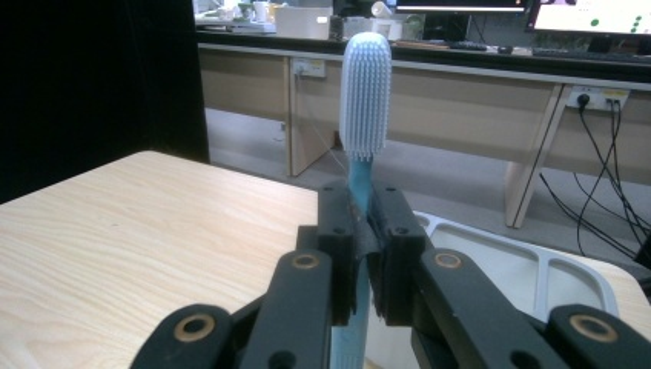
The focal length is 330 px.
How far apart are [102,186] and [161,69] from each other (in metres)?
1.034

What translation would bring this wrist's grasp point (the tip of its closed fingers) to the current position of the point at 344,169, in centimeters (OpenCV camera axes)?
(11.5, -9.7, 198.1)

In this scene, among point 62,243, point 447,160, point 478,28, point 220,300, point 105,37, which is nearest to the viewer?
point 220,300

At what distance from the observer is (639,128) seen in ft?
4.053

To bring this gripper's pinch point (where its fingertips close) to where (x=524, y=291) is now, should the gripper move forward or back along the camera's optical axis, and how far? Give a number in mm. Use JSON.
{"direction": "forward", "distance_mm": 114}

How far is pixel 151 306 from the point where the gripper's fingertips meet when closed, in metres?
0.299

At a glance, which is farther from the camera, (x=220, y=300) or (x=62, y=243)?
(x=62, y=243)

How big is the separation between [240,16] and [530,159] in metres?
1.693

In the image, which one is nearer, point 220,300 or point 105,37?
point 220,300

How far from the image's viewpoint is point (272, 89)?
1788 mm

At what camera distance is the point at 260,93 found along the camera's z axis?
1830 millimetres

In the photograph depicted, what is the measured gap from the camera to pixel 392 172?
6.855ft

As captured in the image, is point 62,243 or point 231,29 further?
point 231,29

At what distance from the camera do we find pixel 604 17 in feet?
4.659

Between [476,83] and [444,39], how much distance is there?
59.8cm

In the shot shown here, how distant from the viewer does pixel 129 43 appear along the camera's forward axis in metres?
1.310

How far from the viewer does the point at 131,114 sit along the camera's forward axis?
1.455 meters

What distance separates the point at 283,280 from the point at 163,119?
164.6 cm

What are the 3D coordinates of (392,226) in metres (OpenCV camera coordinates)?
(0.016, 0.010, 0.077)

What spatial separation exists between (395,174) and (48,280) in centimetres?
188.1

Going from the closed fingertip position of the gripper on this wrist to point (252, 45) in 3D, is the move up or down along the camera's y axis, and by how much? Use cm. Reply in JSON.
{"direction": "up", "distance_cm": 49.6}

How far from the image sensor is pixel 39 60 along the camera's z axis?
1.112 m

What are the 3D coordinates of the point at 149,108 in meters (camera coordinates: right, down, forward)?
(-0.761, -0.330, 1.442)

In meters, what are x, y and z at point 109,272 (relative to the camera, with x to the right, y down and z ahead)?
(-0.236, 0.097, 0.363)

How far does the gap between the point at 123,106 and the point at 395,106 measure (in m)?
1.221

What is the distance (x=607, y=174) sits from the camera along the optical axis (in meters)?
1.329

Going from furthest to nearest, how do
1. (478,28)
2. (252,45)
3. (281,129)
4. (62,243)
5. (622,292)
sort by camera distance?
(281,129), (478,28), (252,45), (62,243), (622,292)
